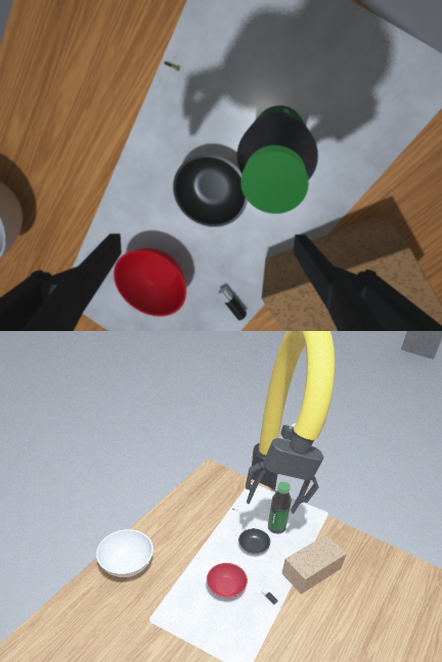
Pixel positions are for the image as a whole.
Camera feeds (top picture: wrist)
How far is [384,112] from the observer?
23.5cm

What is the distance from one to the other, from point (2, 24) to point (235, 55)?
166.2cm

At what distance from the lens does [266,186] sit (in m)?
0.118

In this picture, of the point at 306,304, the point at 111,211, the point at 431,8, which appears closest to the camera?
the point at 306,304

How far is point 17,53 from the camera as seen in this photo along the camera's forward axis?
30.2cm

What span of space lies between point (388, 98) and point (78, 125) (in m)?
0.331

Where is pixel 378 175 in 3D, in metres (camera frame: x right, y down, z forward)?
(0.153, 0.010, 0.252)

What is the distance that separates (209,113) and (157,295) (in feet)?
0.822

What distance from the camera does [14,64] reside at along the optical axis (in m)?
0.307

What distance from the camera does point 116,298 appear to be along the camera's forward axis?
38.1 cm

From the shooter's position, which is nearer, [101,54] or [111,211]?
[101,54]

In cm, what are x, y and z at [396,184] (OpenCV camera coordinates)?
(17.0, 1.8, 25.1)

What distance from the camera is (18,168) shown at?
0.352 metres

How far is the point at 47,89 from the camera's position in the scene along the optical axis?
307mm

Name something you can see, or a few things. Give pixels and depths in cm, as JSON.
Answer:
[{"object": "bowl", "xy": [209, 190], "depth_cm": 29.2}, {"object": "bolt", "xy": [172, 66], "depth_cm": 26.2}, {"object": "box", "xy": [351, 255], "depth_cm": 23.2}, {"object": "bottle", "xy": [277, 166], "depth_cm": 11.4}, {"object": "plug", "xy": [232, 303], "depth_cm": 32.0}]

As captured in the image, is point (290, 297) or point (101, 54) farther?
point (101, 54)

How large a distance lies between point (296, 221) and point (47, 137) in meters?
0.320

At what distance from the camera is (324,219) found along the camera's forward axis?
27.7 cm
